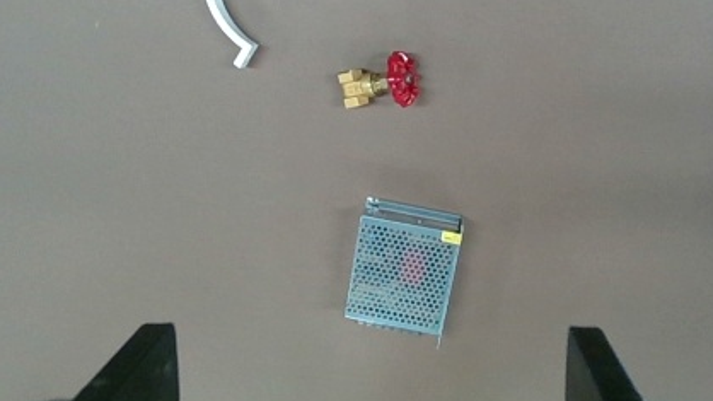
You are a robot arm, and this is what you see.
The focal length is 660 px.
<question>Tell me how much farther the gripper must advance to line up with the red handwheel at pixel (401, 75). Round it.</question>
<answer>0.44 metres</answer>
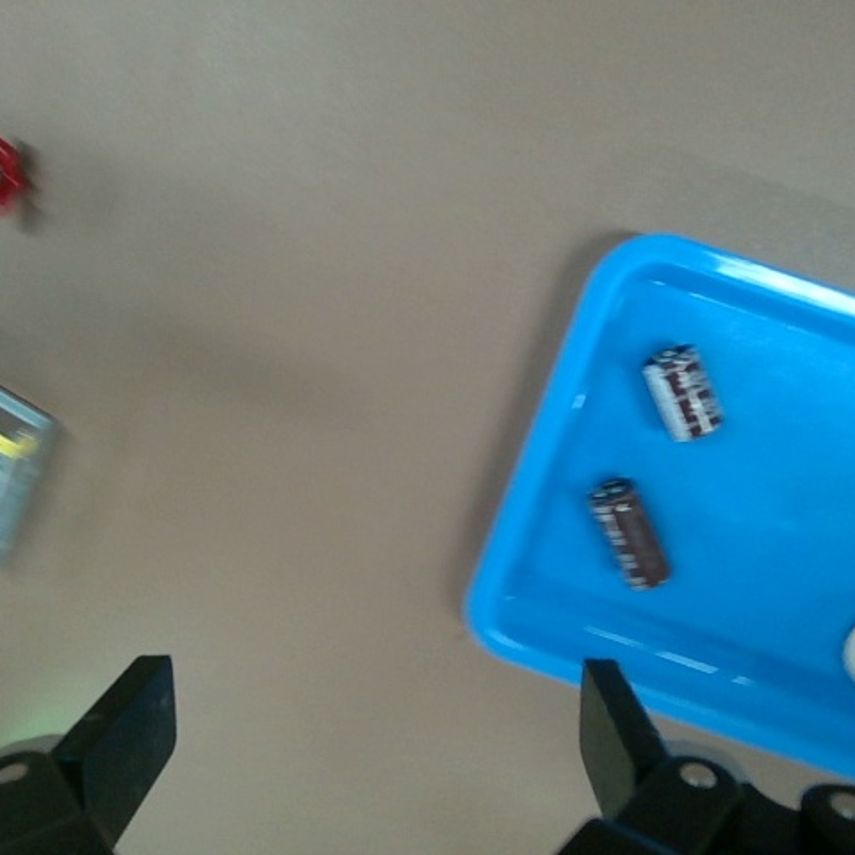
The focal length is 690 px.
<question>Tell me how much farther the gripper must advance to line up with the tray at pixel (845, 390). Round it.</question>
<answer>0.22 metres</answer>
